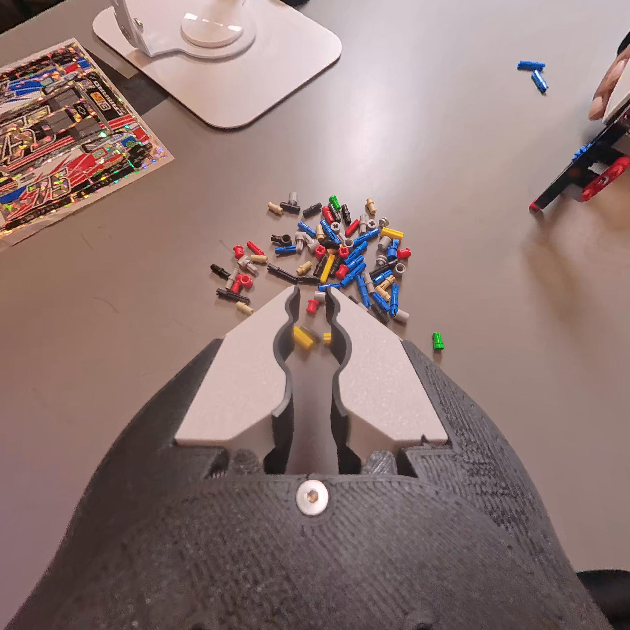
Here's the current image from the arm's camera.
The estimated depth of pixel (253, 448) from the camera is 67 mm.
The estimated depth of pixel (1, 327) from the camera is 184 mm.
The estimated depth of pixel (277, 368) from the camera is 83 mm.
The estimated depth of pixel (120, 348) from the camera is 181 mm.
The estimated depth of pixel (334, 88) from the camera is 255 mm.
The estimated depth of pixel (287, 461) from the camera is 161 mm.
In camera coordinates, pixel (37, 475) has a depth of 158 mm.
